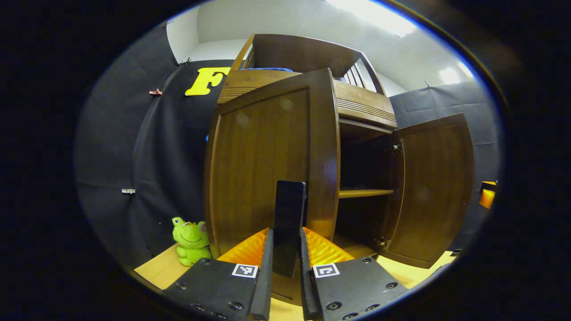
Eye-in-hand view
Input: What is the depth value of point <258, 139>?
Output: 21.0 centimetres.
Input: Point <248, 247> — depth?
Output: 9.2 centimetres.
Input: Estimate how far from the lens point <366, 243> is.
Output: 41.1 centimetres.
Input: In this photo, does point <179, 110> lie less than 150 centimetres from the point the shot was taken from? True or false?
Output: True.
